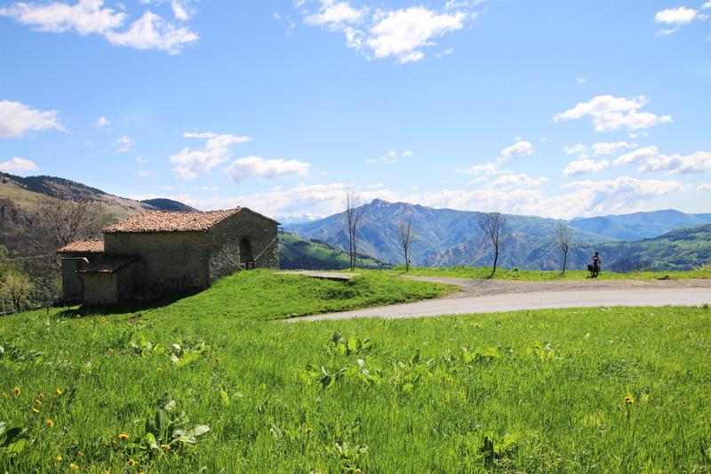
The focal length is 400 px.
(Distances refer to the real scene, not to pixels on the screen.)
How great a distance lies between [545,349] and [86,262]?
5146 cm

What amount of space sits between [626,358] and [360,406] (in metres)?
5.54

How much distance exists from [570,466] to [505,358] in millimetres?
3582

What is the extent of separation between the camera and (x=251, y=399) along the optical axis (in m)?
4.75

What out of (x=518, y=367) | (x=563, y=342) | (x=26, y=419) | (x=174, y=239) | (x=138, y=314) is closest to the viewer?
(x=26, y=419)

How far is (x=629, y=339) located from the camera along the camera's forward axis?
9.53 metres

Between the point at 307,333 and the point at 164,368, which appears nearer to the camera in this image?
the point at 164,368

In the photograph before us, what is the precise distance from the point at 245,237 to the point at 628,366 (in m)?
42.0

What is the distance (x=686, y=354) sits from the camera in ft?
26.0

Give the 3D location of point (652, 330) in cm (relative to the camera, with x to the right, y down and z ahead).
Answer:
(804, 252, 1089)

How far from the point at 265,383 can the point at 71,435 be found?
2.26 metres

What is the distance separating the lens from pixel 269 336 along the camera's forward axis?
29.5ft

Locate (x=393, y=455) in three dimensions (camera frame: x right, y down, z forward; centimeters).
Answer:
(34, 199, 366)

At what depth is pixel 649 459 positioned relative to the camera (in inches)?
151

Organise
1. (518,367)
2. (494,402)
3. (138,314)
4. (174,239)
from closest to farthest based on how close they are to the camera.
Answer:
1. (494,402)
2. (518,367)
3. (138,314)
4. (174,239)

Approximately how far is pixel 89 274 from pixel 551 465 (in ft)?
149

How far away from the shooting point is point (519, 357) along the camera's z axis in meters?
7.30

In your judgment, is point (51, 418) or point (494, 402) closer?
point (51, 418)

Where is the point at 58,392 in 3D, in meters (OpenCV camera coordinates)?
(-3.34, 1.75, 4.53)

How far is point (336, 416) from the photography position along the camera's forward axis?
4.46 meters

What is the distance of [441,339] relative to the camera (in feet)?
30.7

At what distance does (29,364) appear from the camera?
5711 mm

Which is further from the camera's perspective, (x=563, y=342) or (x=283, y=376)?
(x=563, y=342)
